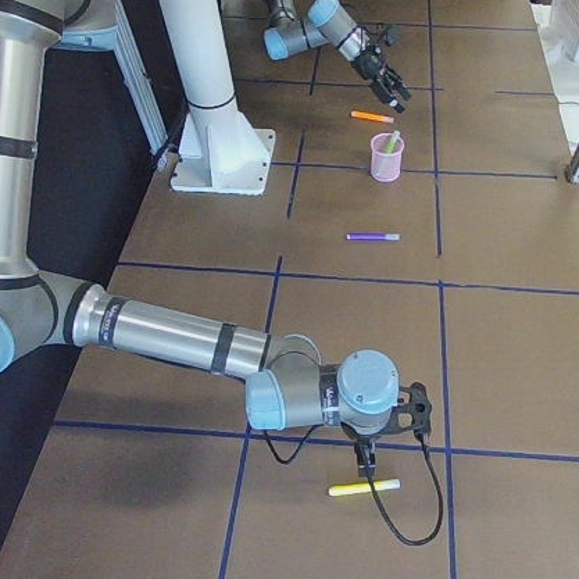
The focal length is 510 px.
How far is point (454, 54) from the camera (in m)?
1.815
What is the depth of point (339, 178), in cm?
144.7
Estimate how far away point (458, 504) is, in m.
0.950
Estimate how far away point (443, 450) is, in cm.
100.4
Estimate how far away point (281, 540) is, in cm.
91.4
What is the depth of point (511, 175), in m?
1.458
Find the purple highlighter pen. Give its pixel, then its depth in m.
(350, 236), 1.319 m
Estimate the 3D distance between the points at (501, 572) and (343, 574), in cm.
27.4
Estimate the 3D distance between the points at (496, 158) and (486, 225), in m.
0.271
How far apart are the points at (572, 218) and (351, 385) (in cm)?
100.0
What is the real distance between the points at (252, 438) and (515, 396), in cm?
55.0
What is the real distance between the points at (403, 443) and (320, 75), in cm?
127.3
